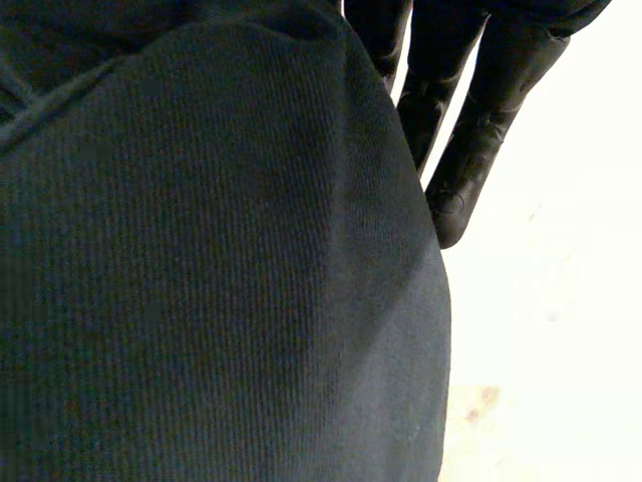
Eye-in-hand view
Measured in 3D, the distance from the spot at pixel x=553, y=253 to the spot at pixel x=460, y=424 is 22.4 cm.
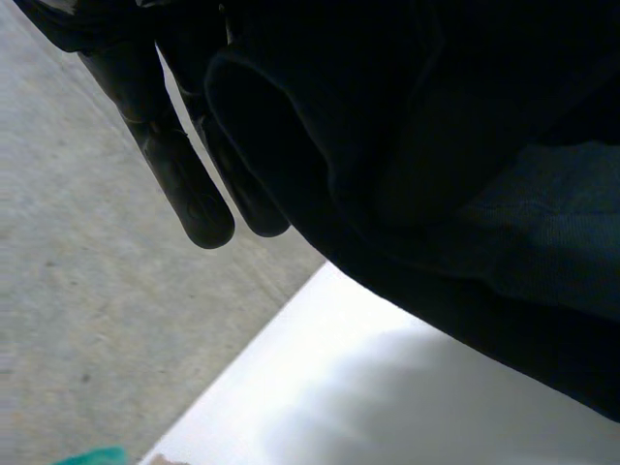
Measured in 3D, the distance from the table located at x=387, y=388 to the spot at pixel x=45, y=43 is 50.8 cm.
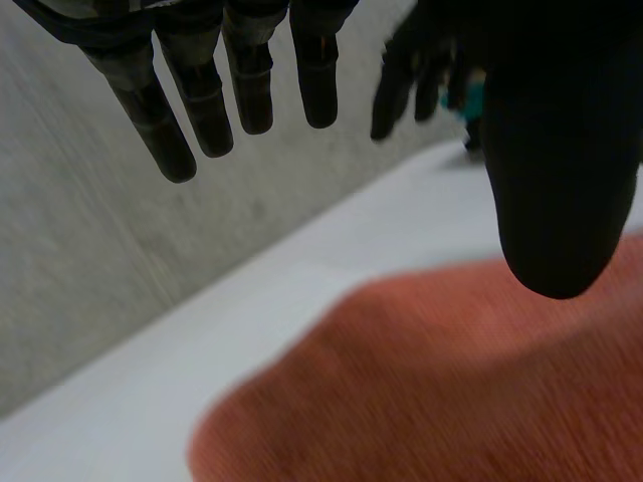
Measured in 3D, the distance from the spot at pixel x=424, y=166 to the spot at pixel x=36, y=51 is 63.2 cm.
